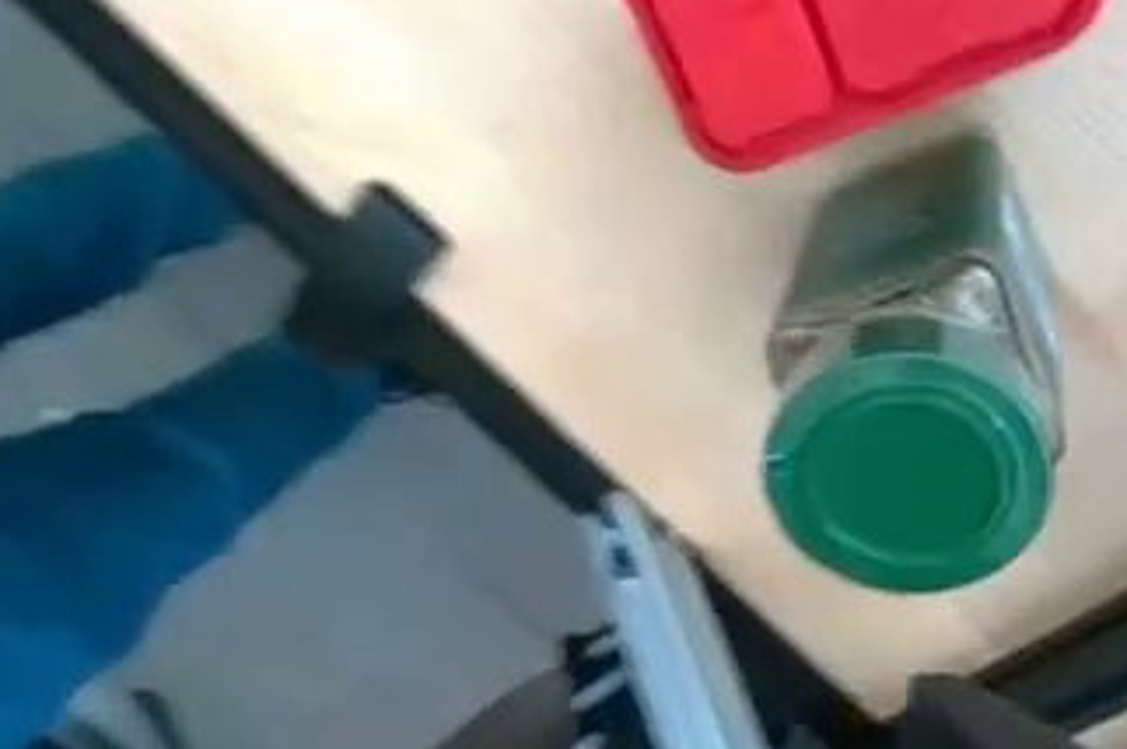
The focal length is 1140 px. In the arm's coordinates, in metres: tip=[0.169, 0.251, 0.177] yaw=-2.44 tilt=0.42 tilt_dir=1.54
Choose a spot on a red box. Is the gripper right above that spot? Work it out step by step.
Red box: pixel (855, 12)
Spot straight below the gripper: (860, 318)
Error right in the image ≈ -0.007 m
Error up in the image ≈ 0.040 m
Image right, in the arm's axes = (cos(yaw), sin(yaw)) = (cos(-2.44), sin(-2.44)) = (-0.764, -0.645)
Image up, in the arm's axes = (-sin(yaw), cos(yaw)) = (0.645, -0.764)
Move = error right * image right + error up * image up = -0.007 * (-0.764, -0.645) + 0.040 * (0.645, -0.764) = (0.031, -0.026) m
Goal = tip + move = (0.169, 0.251) + (0.031, -0.026) = (0.200, 0.225) m
Distance to move = sqrt(0.031^2 + (-0.026)^2) = 0.040 m
Lined up (within 0.02 m)? 0.040 >= 0.02, so no
